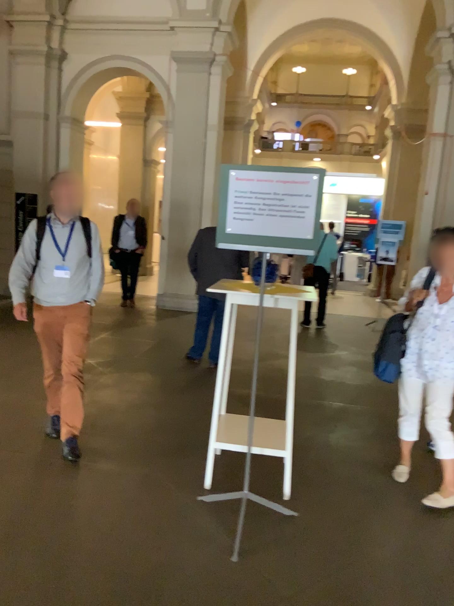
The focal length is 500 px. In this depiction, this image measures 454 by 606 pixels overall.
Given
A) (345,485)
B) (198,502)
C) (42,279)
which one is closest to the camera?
(198,502)

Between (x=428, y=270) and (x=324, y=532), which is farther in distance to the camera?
(x=428, y=270)

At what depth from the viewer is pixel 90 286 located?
3.38m

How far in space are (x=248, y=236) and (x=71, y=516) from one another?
167 centimetres

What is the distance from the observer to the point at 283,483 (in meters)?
2.81

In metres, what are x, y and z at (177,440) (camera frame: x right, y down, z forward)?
(-0.36, 0.98, 3.53)

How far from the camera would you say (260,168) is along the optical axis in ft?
7.75

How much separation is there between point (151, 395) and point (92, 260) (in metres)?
1.50

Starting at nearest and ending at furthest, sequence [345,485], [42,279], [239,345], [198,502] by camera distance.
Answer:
[239,345] < [198,502] < [345,485] < [42,279]

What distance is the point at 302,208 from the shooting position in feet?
7.74

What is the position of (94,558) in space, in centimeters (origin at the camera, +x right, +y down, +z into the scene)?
(-60, 115, 225)

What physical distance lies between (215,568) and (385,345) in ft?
5.28

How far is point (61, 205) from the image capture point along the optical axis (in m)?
3.22

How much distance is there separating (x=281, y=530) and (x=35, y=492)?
1345mm

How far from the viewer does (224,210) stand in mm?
2426

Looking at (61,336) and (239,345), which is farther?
(61,336)

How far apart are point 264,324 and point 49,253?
158 cm

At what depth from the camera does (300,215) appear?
2367 mm

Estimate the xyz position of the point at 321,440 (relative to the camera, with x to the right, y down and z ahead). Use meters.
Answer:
(0.69, 1.03, 3.70)

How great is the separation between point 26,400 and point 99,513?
1753 mm

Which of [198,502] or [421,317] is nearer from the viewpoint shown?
[198,502]

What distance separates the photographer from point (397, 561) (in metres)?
2.39

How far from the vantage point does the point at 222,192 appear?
2.42 m
